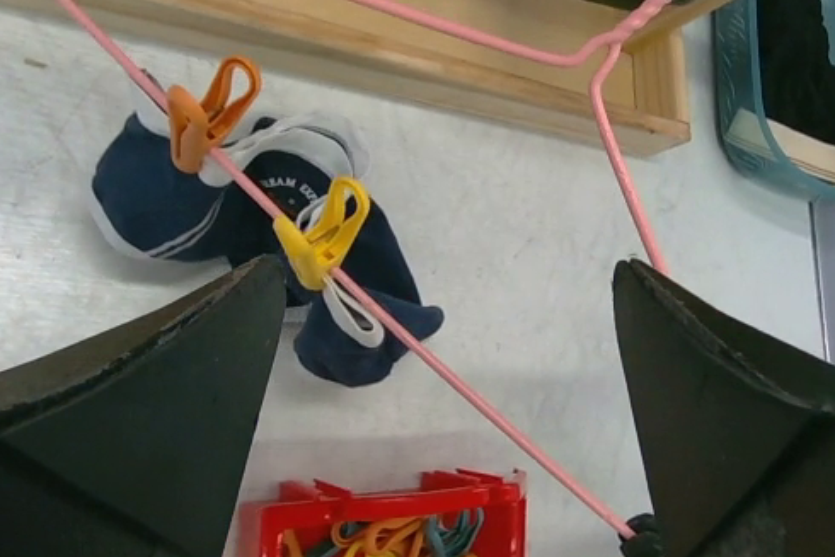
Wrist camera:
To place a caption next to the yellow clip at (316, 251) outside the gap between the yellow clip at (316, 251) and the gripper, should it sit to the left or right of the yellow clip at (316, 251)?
Left

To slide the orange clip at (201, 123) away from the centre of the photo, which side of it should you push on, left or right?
Right

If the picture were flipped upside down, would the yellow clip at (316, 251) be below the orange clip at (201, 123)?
No

